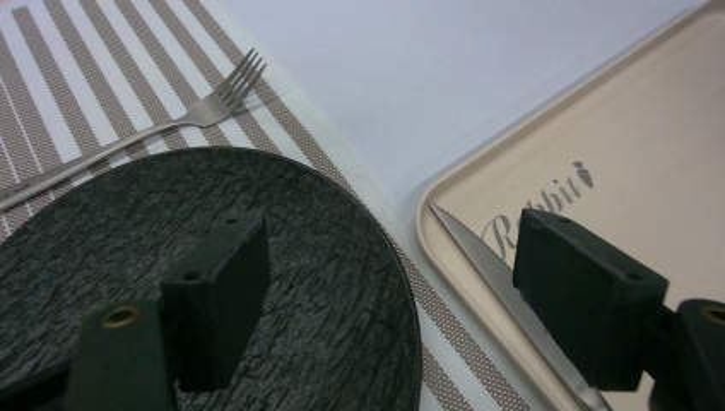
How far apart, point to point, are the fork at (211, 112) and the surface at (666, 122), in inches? approximately 12.7 in
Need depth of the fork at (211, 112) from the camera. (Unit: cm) approximately 24.9 cm
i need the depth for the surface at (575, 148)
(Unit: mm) approximately 252 mm
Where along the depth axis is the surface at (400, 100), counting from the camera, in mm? approximately 268 mm
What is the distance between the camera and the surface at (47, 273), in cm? approximately 17.9 cm
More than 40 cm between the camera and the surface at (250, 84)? no
